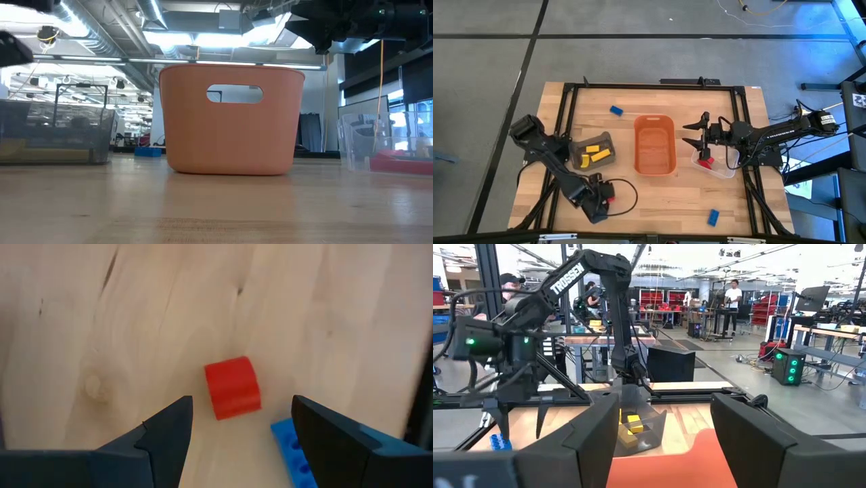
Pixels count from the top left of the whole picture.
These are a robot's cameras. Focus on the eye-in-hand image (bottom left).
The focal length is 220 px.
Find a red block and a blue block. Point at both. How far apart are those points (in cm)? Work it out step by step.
Red block: pixel (233, 387), depth: about 14.2 cm
Blue block: pixel (292, 453), depth: about 15.1 cm
Difference across the image: about 6.3 cm
Depth difference = 15.1 - 14.2 = 0.9 cm
Total distance = sqrt(difference across the image^2 + depth difference^2) = sqrt(6.3^2 + 0.9^2) = 6.4 cm
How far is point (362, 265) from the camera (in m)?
0.176
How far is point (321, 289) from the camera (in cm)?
17.2
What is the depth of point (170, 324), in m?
0.158
